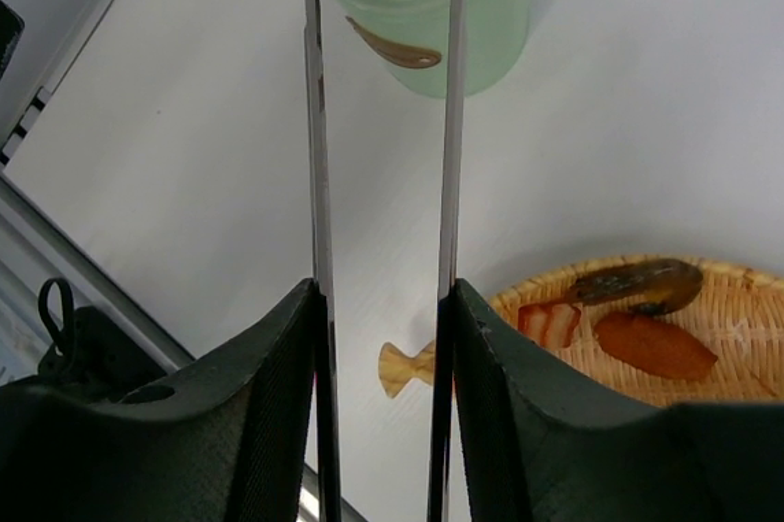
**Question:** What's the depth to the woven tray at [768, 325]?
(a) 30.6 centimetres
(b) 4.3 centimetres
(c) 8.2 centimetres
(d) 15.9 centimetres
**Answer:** a

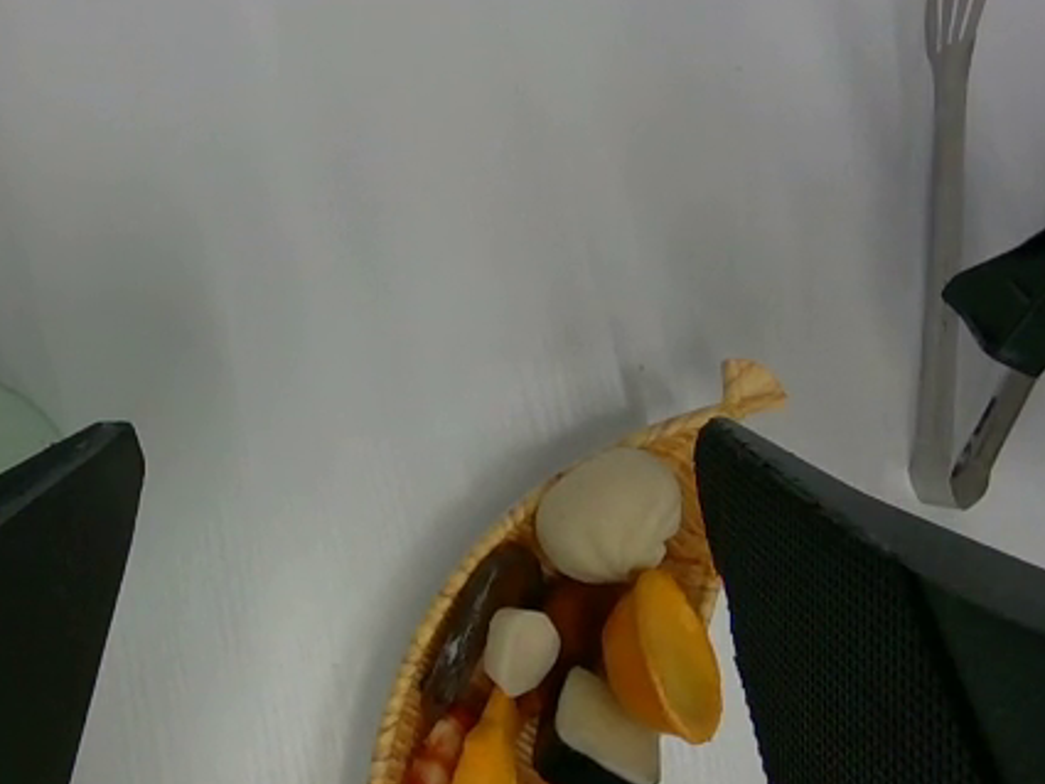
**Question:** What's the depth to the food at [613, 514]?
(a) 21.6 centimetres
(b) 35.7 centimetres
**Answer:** b

